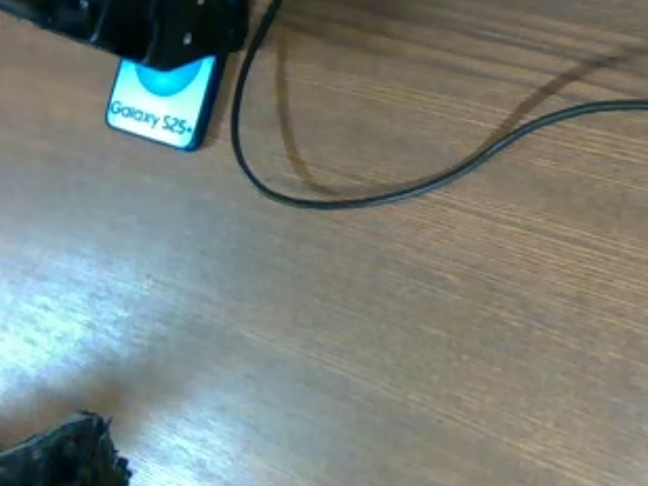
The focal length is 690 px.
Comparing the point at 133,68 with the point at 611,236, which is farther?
the point at 133,68

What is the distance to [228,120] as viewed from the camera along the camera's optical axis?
1.377 ft

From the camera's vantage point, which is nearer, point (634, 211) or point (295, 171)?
point (634, 211)

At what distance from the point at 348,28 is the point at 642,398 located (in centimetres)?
24.9

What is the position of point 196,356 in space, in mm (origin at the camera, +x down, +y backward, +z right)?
(66, -423, -72)

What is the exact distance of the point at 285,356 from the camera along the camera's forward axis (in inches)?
15.48

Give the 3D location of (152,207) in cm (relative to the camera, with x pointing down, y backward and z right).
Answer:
(-2.3, -44.4, -10.3)

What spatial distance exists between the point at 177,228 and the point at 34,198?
4.79 inches

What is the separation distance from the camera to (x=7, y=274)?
0.504 m

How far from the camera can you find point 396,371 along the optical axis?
35.9cm

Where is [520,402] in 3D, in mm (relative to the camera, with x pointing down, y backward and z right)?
(78, -326, 96)

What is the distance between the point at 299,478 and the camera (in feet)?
1.265

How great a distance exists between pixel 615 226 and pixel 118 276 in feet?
0.993

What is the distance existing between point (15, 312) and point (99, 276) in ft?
0.248

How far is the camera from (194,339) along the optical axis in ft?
1.391

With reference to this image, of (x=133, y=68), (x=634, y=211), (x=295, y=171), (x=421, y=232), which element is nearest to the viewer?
(x=634, y=211)

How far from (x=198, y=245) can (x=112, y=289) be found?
0.070m

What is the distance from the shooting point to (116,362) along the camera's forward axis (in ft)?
1.483

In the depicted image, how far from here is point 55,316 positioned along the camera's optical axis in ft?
1.571

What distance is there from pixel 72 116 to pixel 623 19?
1.163ft

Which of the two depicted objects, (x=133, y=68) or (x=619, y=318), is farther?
(x=133, y=68)

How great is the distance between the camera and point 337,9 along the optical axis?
386mm

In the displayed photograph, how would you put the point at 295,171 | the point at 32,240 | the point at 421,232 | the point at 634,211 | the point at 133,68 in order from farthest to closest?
1. the point at 32,240
2. the point at 133,68
3. the point at 295,171
4. the point at 421,232
5. the point at 634,211
